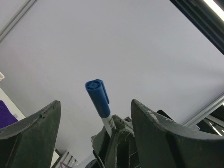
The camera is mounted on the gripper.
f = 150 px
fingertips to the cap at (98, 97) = 1.5 inches
